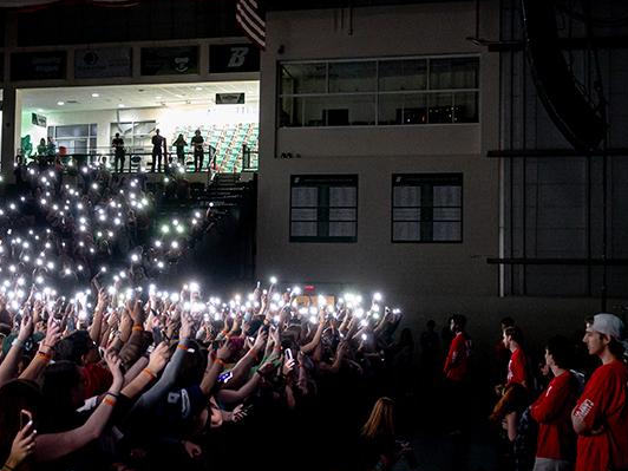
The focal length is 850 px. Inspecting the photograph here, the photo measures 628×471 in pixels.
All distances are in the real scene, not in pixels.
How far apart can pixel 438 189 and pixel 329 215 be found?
2995mm

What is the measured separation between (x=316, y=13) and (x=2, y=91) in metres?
11.2

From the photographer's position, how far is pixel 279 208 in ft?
77.8

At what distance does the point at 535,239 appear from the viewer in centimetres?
2283

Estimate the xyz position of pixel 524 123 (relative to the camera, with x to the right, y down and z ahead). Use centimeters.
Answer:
(550, -295, 2320)

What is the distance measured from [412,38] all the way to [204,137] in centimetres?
1079

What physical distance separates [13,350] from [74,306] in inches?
217

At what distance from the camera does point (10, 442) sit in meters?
3.46

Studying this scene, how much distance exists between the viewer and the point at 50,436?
3.83 m

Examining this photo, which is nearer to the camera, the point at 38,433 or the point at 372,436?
the point at 38,433

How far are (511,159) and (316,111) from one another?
555cm

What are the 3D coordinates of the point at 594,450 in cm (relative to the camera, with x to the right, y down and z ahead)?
(196, 152, 623)

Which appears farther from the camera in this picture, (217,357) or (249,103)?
(249,103)

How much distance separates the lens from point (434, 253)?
76.2 feet

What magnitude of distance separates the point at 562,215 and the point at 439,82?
4.88 m

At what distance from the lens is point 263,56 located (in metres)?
24.3

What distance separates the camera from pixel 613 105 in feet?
75.1

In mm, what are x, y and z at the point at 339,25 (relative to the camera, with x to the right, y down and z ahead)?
(684, -5894, 24114)

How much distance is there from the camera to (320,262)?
23.5 m

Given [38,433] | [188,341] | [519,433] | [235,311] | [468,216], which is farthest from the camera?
[468,216]

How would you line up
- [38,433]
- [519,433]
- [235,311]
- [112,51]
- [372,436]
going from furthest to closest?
[112,51] > [235,311] > [519,433] > [372,436] > [38,433]

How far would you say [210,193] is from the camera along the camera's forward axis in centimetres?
2362
